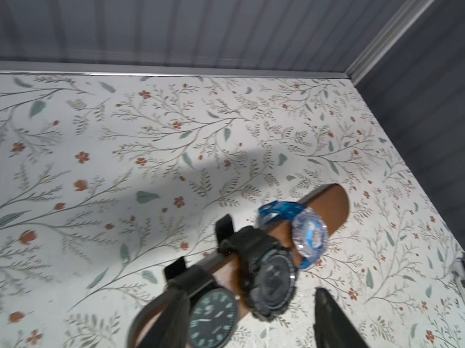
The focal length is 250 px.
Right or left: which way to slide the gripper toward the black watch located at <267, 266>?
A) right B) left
A
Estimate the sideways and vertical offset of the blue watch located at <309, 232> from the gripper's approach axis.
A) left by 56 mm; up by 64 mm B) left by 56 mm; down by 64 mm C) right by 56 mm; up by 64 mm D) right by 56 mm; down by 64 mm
D
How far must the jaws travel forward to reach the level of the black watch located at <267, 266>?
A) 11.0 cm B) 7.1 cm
B
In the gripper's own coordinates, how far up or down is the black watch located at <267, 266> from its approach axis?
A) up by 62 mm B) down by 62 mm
B
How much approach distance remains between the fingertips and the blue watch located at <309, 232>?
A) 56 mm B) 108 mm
B
